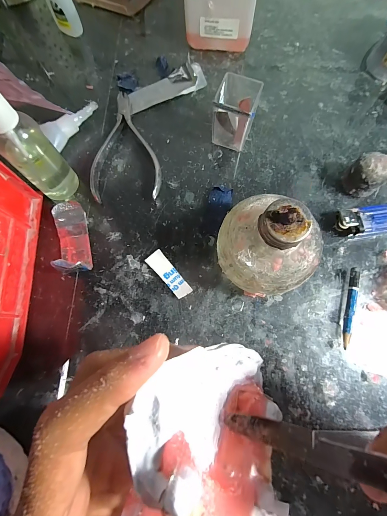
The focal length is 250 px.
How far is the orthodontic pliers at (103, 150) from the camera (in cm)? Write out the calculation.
Edges: (122, 92), (99, 203)
Physical size across the line of sight ≈ 11.2 cm
Size in the image = √((122 - 99)² + (203 - 92)²) = 113 px
Depth = focal length × physical size / size in the image = 250 × 11.2 / 113 = 24.8 cm
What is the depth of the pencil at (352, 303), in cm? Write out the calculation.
Edges: (356, 268), (344, 349)
Physical size across the line of sight ≈ 6.7 cm
Size in the image = √((356 - 344)² + (349 - 268)²) = 82 px
Depth = focal length × physical size / size in the image = 250 × 6.7 / 82 = 20.4 cm
